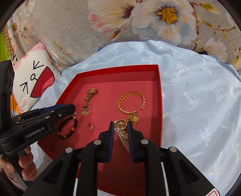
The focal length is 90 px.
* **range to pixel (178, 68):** 196mm.
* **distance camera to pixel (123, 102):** 206mm.
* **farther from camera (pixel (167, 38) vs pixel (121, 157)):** Pixel (167, 38).
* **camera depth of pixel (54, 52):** 373mm.
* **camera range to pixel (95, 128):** 184mm.
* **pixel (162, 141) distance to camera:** 136mm.
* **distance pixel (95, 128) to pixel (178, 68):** 245mm.
